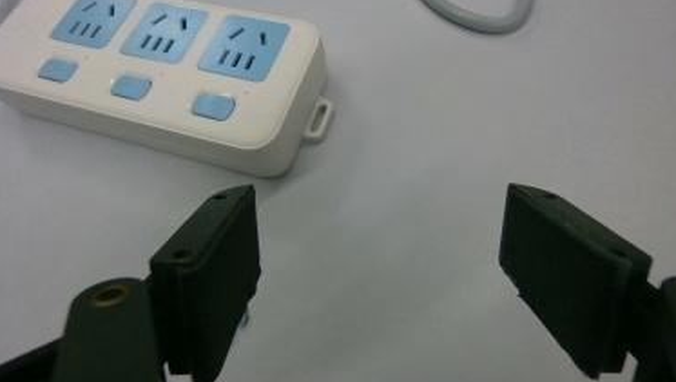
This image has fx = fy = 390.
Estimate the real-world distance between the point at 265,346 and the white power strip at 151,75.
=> About 12.8cm.
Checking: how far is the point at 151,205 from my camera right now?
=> About 18.5cm.
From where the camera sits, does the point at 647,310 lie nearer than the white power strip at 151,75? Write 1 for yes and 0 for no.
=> 1
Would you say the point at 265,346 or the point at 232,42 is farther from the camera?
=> The point at 232,42.
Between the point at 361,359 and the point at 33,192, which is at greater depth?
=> The point at 33,192.
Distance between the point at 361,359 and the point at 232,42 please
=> About 14.6cm.
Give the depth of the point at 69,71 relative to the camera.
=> About 18.5cm.
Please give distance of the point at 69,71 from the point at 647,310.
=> About 22.7cm.
